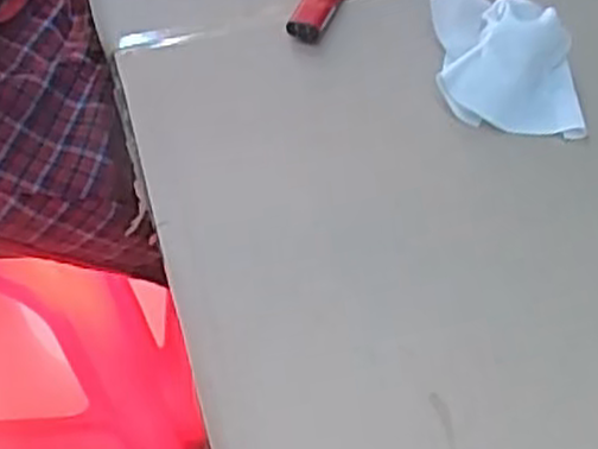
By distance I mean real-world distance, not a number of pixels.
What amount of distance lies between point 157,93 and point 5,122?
225 millimetres

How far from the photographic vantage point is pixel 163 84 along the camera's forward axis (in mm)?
467

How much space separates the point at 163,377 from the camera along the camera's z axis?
103.5 cm

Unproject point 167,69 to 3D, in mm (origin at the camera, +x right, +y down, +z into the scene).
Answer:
(-69, -81, 476)

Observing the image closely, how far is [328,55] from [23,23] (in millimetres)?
322

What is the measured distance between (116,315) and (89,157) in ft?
1.09

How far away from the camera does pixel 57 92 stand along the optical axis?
670 mm

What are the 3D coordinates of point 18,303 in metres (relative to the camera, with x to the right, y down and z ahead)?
(-0.276, 0.078, 0.874)

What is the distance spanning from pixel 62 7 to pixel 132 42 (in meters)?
0.27

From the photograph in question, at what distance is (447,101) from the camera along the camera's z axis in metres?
0.44

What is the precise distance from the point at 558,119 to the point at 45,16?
44.5 centimetres

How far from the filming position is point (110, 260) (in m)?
0.72

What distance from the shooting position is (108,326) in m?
0.94

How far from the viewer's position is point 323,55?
0.47 m

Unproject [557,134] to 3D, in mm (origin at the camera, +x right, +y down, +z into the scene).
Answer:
(123, -42, 432)

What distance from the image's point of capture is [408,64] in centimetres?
46.7

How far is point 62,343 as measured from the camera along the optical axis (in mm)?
920
